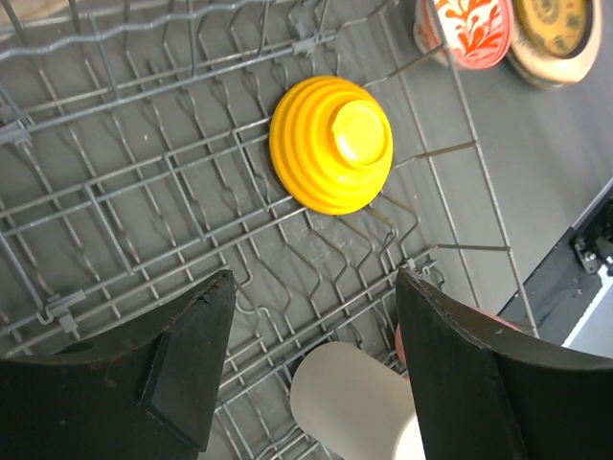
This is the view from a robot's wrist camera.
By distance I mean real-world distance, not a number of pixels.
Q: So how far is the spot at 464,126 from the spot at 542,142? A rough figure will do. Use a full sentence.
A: As the crow flies, the spot at 464,126 to the spot at 542,142 is 150 mm.
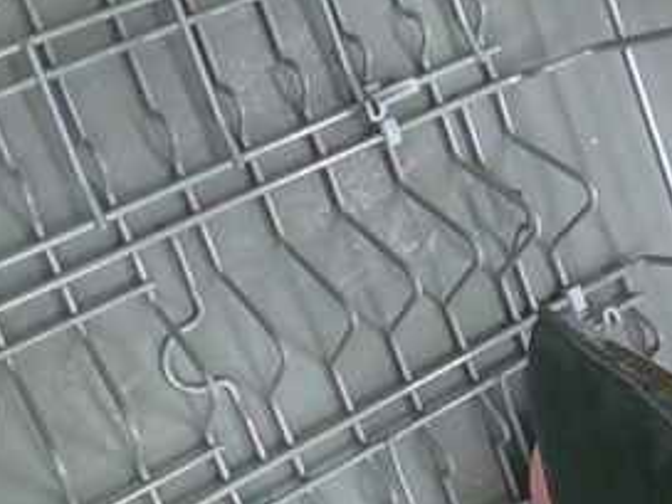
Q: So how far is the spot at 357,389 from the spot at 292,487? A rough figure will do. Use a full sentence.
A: As the crow flies, the spot at 357,389 to the spot at 292,487 is 48 mm.
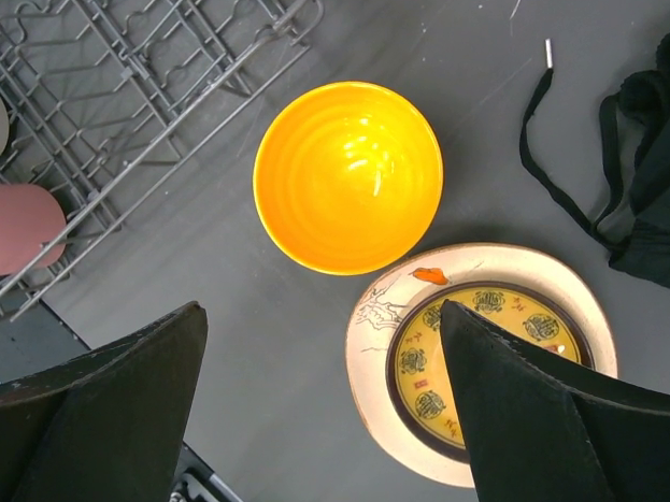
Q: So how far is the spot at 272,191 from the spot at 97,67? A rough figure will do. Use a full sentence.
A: As the crow flies, the spot at 272,191 to the spot at 97,67 is 231 mm.
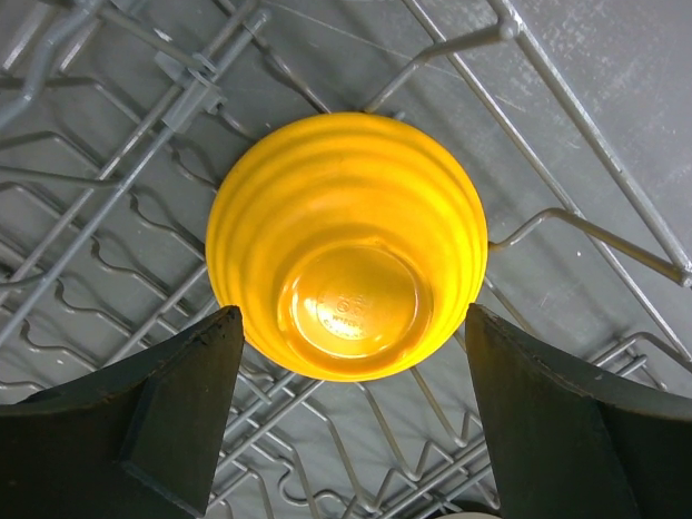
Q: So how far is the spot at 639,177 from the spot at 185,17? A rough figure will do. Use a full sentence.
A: As the crow flies, the spot at 639,177 to the spot at 185,17 is 210 mm.
